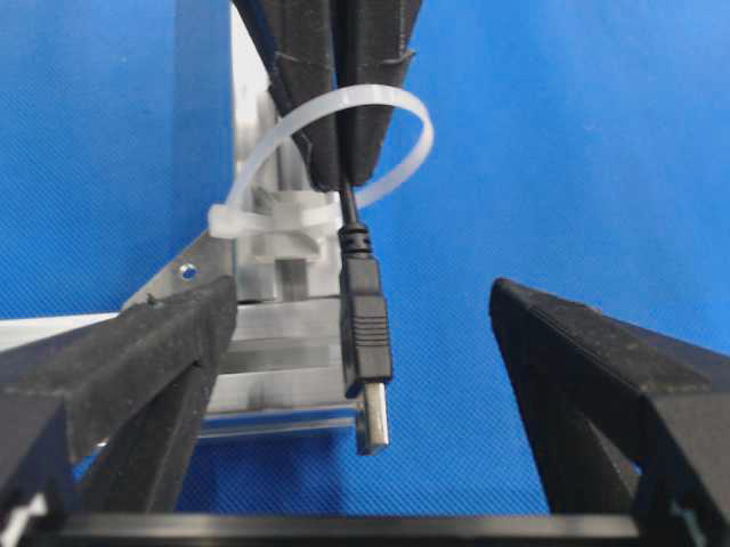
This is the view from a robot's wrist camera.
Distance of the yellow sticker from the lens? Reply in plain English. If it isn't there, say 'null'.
null

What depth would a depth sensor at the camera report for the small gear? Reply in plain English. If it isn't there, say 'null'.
null

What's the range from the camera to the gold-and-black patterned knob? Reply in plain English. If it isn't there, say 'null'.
null

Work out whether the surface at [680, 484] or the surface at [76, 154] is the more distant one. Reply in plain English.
The surface at [76, 154] is the more distant one.

